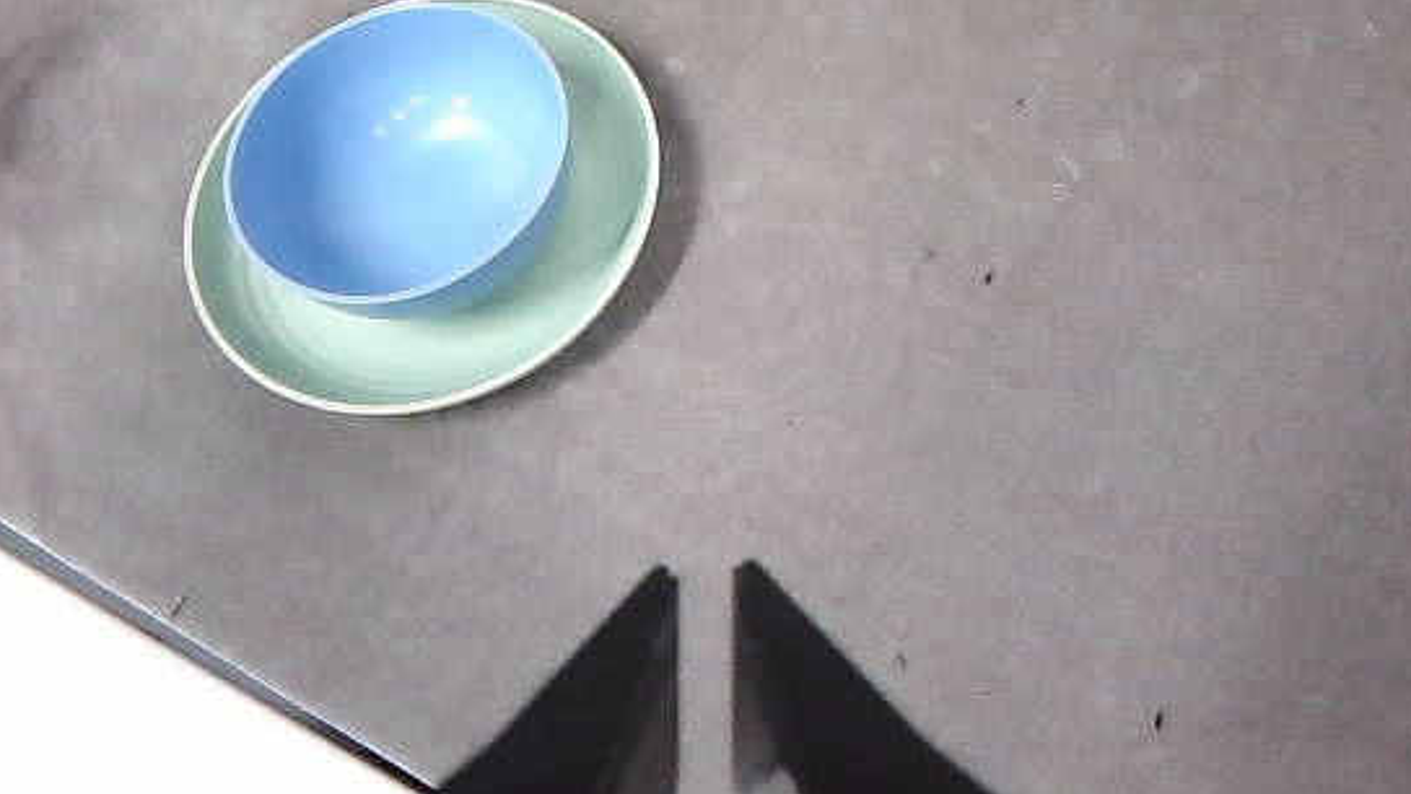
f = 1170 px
Input: I'm about to grab the bowl. How wide is it?
Output: 12.8 centimetres, roughly.
Input: If I'm looking through this camera, how far away is the plate?
Output: Close to 47.4 centimetres.
